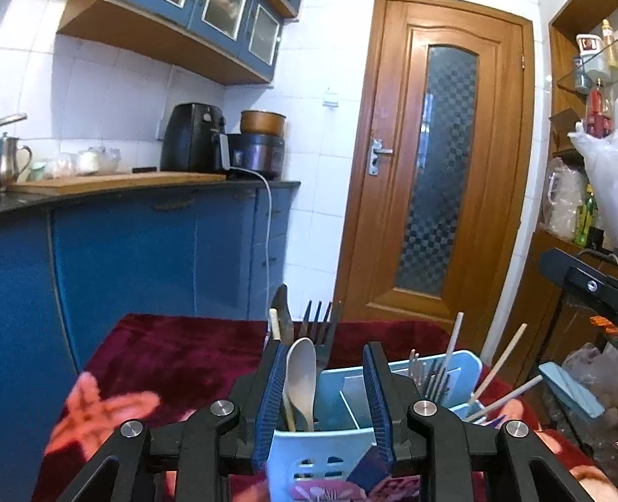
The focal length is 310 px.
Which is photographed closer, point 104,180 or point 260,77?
point 104,180

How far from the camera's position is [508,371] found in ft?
3.471

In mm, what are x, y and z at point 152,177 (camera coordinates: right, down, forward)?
(-375, -180, 655)

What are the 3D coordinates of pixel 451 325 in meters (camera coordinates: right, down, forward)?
(0.731, 0.378, 1.434)

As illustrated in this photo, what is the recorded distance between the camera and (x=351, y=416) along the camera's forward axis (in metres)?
0.200

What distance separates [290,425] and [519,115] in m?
1.594

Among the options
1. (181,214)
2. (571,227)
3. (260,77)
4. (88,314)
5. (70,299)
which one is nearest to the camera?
(70,299)

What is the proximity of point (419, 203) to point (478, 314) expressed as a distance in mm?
645

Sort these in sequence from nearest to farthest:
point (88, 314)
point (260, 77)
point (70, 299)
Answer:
point (70, 299)
point (88, 314)
point (260, 77)

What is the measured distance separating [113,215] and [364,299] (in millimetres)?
1273

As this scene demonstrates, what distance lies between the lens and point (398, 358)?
425 millimetres

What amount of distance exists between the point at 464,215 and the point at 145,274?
133.2 cm

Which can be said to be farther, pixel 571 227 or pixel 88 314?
pixel 571 227

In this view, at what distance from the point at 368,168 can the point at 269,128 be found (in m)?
0.504

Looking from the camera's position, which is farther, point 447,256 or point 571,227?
point 447,256

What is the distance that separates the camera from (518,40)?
1.017 metres

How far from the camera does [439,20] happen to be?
1139 millimetres

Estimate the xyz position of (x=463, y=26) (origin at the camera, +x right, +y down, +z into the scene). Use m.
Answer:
(0.752, -1.160, 1.106)

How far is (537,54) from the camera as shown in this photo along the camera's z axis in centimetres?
100.2

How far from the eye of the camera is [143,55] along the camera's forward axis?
94.9 cm

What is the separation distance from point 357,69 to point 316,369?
1521 mm

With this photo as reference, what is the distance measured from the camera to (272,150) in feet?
4.456

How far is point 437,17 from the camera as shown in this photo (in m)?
1.136
